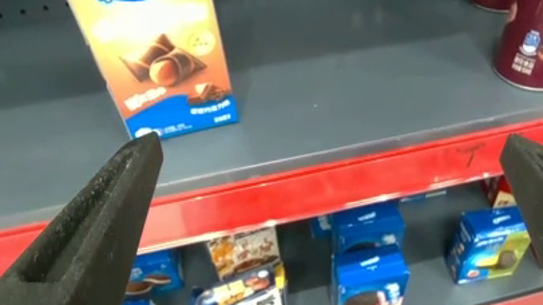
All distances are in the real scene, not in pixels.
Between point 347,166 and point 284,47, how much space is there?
0.166m

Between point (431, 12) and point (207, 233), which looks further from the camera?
point (431, 12)

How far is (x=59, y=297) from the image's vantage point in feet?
0.242

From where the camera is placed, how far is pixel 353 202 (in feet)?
1.131

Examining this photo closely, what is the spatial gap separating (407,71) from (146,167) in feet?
1.094

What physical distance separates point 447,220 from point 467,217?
15.8 centimetres

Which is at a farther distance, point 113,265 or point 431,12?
point 431,12

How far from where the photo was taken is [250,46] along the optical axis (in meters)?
0.449

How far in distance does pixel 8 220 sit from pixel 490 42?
1.446 feet

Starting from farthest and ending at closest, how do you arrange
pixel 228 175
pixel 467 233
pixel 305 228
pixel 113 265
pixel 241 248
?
pixel 305 228, pixel 241 248, pixel 467 233, pixel 228 175, pixel 113 265

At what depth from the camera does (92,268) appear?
83 mm

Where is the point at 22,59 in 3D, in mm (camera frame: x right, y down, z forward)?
(-254, -95, 468)

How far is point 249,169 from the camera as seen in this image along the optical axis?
1.082 feet

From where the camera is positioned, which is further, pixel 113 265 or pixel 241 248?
pixel 241 248

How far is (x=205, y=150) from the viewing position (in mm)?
347

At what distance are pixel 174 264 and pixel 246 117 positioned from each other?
0.407 m

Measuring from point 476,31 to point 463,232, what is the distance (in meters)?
0.312

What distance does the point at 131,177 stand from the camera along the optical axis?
10.5cm

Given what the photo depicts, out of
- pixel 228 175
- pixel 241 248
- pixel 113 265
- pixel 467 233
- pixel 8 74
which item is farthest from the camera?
pixel 241 248

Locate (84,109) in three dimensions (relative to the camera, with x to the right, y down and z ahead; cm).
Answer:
(-16.4, -3.8, 40.1)

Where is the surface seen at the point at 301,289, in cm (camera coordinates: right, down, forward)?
(5.1, 22.3, 70.0)

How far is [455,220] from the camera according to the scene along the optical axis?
76.1 centimetres

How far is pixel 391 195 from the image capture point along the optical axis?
0.348 metres
